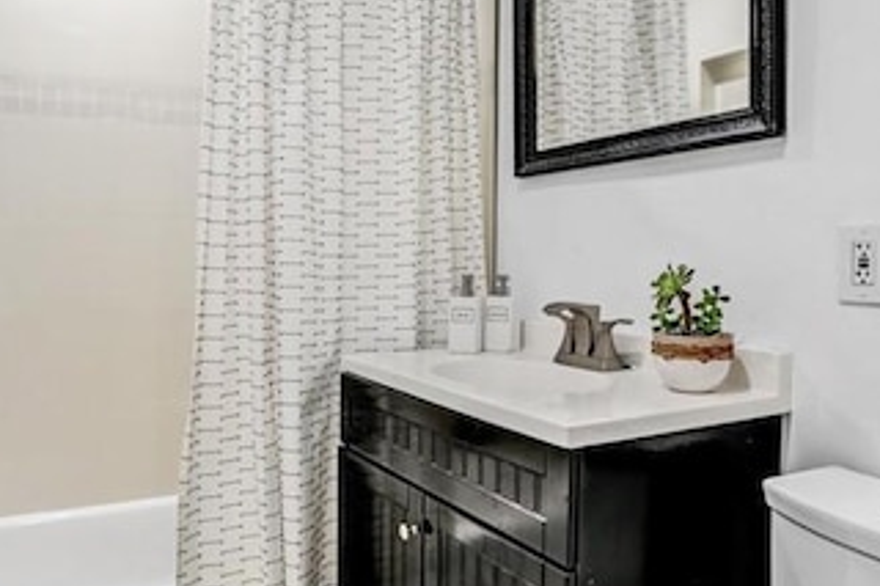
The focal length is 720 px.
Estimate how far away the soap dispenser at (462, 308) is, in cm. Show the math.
Endpoints: (465, 272), (464, 353)
Real size ≈ 20.5 cm
Apparent size = √((465 − 464)² + (353 − 272)²) = 81 px
Depth = focal length × real size ÷ apparent size = 720 × 20.5 ÷ 81 = 182.2 cm
